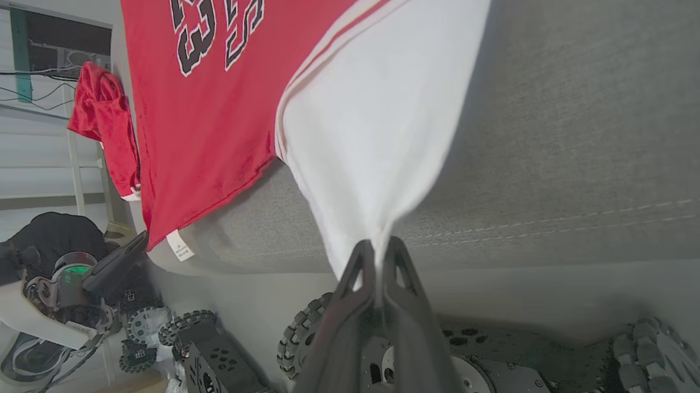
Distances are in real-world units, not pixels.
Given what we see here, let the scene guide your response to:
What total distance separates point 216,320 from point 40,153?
1.531 metres

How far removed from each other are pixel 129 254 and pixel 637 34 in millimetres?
431

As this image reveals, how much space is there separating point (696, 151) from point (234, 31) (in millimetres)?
252

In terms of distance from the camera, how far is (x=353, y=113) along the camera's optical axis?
0.479 ft

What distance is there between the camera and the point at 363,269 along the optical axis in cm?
8.6

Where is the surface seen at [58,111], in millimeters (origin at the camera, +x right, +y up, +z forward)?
(-1185, 345, 1352)

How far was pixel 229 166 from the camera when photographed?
0.262 m

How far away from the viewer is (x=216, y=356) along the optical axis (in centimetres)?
117.2

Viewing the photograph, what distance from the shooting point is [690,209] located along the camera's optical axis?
0.091 metres

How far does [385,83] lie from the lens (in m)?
0.134

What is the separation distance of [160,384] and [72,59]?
2045 mm

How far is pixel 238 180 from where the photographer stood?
0.259 meters

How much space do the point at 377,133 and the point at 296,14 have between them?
9.5 centimetres

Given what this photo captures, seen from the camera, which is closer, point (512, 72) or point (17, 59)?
point (512, 72)

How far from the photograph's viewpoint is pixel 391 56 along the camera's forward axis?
0.434ft

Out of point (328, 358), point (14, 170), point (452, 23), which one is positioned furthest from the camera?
point (14, 170)

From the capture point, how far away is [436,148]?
0.123 m

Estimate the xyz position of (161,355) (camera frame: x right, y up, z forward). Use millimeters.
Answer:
(-1045, -882, 1853)

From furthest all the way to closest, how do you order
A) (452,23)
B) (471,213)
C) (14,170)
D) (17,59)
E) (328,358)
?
(14,170) → (17,59) → (471,213) → (452,23) → (328,358)

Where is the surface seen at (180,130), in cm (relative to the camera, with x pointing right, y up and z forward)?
(-15.8, 6.2, 31.2)

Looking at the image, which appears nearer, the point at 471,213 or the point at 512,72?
the point at 512,72

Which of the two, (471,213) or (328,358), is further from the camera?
(471,213)
